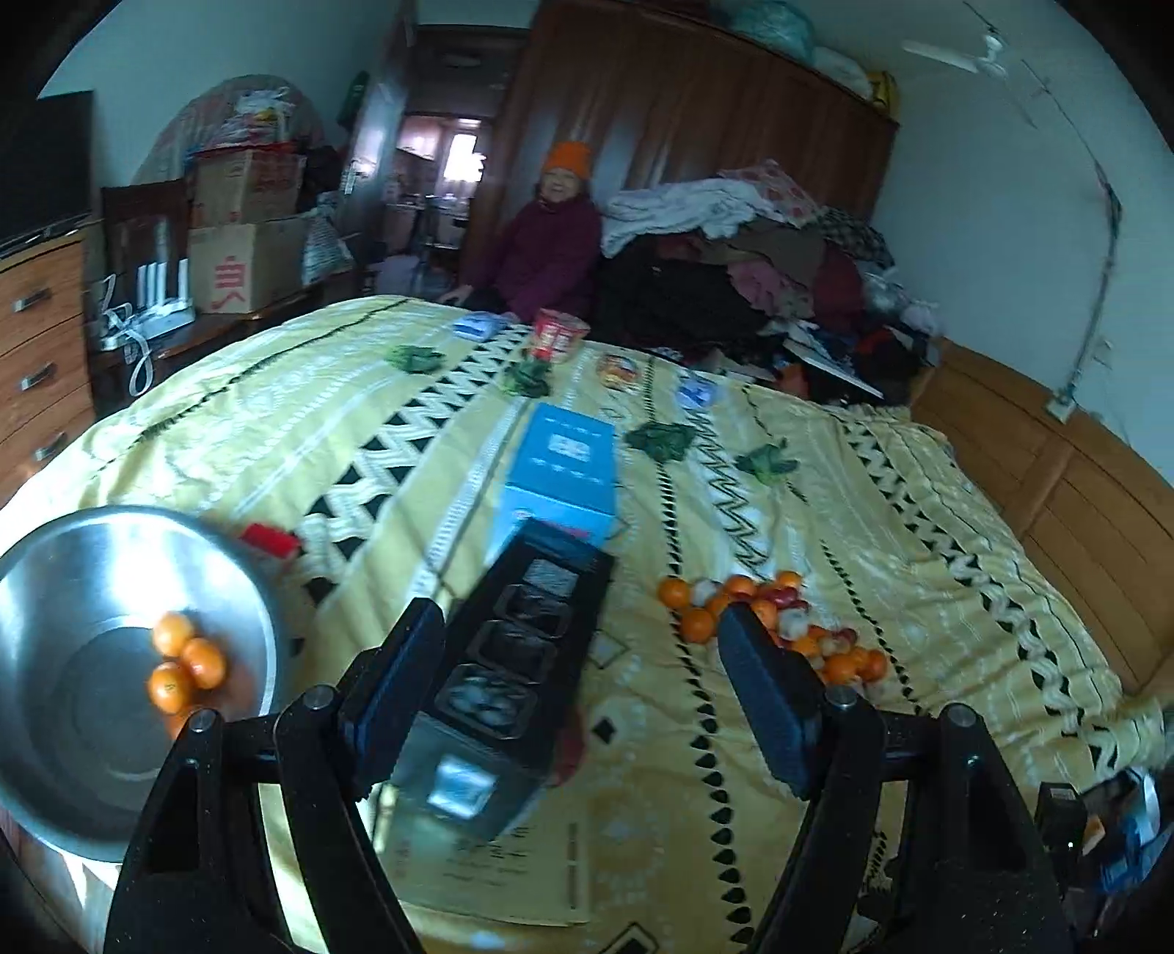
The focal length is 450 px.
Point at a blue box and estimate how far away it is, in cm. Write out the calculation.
Location: (566, 470)
Endpoints: (504, 480), (617, 497)
Apparent size = sqrt((617 - 504)**2 + (497 - 480)**2) = 114 px
Actual size ~ 8.7 cm
Depth = focal length * actual size / apparent size = 450 * 8.7 / 114 = 34.3 cm
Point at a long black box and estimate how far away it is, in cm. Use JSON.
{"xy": [514, 661], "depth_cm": 20.3}
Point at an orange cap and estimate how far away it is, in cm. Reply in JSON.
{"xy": [569, 158], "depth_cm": 131.7}
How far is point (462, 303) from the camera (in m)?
1.610
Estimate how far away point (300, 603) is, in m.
0.311
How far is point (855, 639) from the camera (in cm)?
46.3
